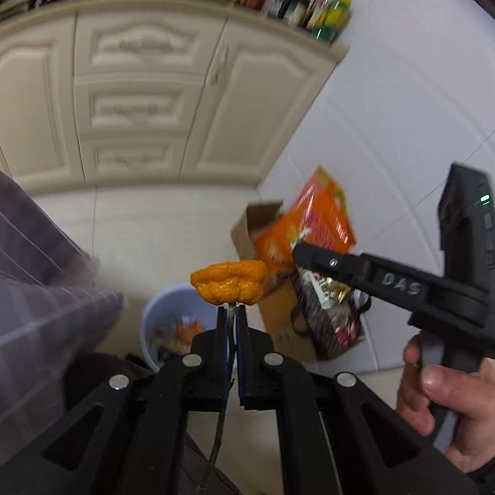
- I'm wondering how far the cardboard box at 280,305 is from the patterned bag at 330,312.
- Around 16.6 centimetres.
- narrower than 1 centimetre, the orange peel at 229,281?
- Nope.
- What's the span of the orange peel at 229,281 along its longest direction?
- Around 3.9 centimetres.
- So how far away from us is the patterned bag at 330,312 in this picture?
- Around 63.1 centimetres.
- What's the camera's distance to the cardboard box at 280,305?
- Around 73.2 centimetres.
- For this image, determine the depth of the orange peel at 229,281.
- Around 11.3 centimetres.
